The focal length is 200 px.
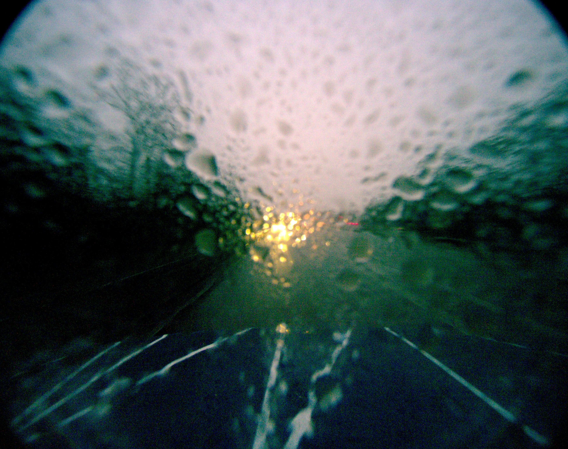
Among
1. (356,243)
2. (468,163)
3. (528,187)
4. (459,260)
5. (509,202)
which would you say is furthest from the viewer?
(468,163)

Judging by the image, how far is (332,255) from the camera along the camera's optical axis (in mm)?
10135

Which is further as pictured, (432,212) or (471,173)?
(471,173)

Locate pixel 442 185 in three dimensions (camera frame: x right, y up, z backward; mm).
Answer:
(33630, 8781, -42538)

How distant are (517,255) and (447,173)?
52.5m

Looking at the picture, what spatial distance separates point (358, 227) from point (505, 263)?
119 feet

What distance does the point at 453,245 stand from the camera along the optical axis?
14.0m

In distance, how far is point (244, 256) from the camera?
445 inches

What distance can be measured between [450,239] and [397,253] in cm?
823

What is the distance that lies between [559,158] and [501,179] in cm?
717

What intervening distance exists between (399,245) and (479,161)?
4763cm

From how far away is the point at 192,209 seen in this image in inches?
928

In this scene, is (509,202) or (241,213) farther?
(241,213)

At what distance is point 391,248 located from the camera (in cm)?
1223

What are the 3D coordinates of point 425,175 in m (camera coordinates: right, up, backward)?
(33.82, 12.32, -47.95)

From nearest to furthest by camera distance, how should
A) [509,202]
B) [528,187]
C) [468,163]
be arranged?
1. [528,187]
2. [509,202]
3. [468,163]

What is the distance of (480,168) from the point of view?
148 feet

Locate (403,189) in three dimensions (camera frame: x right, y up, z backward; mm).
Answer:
(42914, 13540, -71988)

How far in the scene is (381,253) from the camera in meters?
10.4

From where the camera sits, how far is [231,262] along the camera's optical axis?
912 cm

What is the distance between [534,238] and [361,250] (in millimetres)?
7597

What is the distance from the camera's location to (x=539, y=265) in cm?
387

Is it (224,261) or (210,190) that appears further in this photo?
(210,190)
